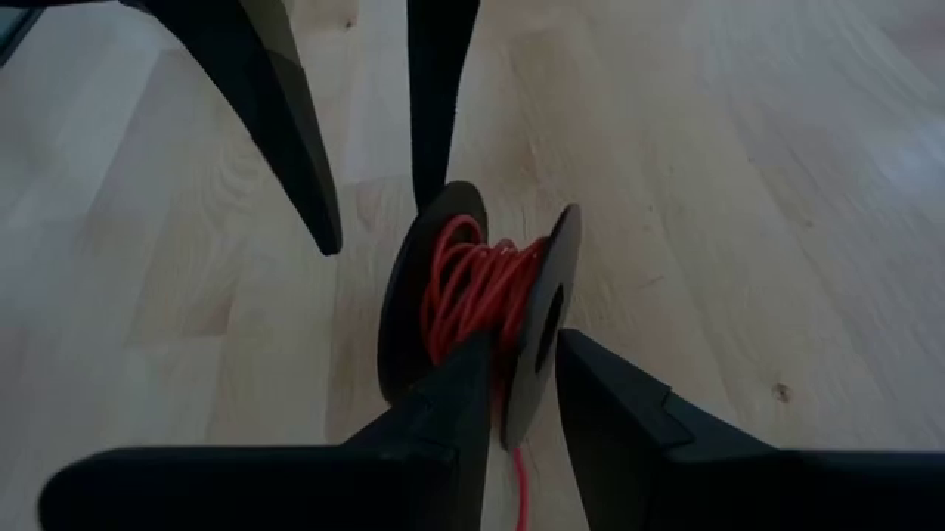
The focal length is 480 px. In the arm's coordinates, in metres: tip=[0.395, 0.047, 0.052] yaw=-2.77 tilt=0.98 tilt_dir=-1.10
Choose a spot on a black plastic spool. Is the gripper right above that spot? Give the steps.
Black plastic spool: at (405, 363)
Spot straight below the gripper: (522, 348)
Error right in the image ≈ -0.027 m
Error up in the image ≈ -0.002 m
Image right, in the arm's axes = (cos(yaw), sin(yaw)) = (cos(-2.77), sin(-2.77)) = (-0.932, -0.363)
Image up, in the arm's axes = (-sin(yaw), cos(yaw)) = (0.363, -0.932)
Move = error right × image right + error up × image up = -0.027 × (-0.932, -0.363) + (-0.002) × (0.363, -0.932) = (0.024, 0.012) m
Goal = tip + move = (0.395, 0.047) + (0.024, 0.012) = (0.419, 0.059) m
Distance to move = √(0.024² + 0.012²) = 0.027 m
Lined up (within 0.02 m)? 0.027 ≥ 0.02, so no
